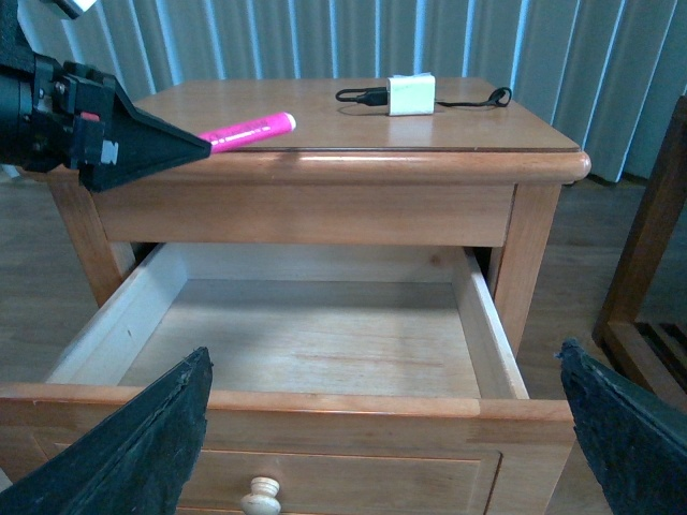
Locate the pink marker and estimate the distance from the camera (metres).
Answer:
(249, 131), 0.298 metres

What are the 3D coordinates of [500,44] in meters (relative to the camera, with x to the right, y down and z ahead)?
(0.505, -0.707, 1.371)

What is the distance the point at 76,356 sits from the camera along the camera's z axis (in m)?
0.336

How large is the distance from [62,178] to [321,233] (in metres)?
0.230

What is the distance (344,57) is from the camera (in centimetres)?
140.4

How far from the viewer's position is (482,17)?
4.381 ft

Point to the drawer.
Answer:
(311,332)

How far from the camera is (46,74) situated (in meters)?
0.193

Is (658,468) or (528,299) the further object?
(528,299)

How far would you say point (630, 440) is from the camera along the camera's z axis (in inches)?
3.05

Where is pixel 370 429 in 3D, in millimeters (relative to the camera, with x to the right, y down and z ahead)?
(15, 96, 245)

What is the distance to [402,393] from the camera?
0.386 metres

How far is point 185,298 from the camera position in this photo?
510mm

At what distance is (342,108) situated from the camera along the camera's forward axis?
483mm

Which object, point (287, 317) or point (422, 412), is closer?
point (422, 412)

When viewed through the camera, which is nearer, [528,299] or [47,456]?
[47,456]

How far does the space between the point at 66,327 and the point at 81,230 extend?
668 mm

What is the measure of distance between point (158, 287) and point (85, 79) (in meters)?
0.300

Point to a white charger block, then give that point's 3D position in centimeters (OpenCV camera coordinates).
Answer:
(411, 94), at (6.9, -17.3, 43.9)

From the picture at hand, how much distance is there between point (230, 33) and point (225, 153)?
124.3 cm
